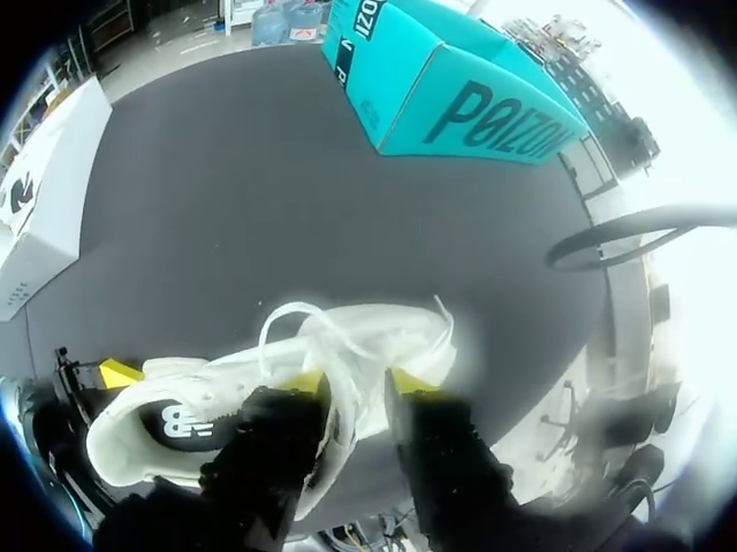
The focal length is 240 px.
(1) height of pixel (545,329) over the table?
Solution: Approx. 0.0 inches.
